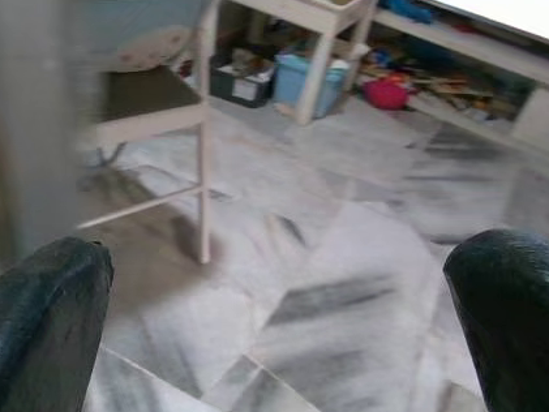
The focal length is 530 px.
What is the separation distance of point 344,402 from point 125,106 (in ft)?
2.174

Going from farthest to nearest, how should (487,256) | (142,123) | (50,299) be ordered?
(142,123) > (487,256) > (50,299)

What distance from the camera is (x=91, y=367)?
0.095m

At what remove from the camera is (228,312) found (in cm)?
109.1

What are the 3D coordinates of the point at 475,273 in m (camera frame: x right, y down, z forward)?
(0.034, 0.012, 0.093)

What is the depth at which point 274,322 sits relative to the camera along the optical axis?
3.604ft

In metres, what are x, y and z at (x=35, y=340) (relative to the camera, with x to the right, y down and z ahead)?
(-0.030, 0.017, 0.065)

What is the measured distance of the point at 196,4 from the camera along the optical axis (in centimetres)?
88.6

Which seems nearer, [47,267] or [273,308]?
[47,267]

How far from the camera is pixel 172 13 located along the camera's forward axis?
34.35 inches

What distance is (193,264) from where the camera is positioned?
46.33 inches

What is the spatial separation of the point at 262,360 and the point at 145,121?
1.631ft

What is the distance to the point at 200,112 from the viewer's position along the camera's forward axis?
0.967m

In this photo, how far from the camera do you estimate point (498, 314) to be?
0.086 metres

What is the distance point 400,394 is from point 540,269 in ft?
3.398

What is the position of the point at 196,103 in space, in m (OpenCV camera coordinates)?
(-0.141, -0.183, 0.955)

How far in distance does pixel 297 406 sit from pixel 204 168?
49.5 centimetres

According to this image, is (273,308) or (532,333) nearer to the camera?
(532,333)

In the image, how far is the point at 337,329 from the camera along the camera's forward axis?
1127mm

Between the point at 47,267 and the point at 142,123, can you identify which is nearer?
the point at 47,267

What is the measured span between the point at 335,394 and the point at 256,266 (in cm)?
34.7

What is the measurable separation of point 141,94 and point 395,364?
0.725 meters

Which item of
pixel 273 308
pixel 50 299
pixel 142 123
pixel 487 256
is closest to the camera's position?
pixel 50 299
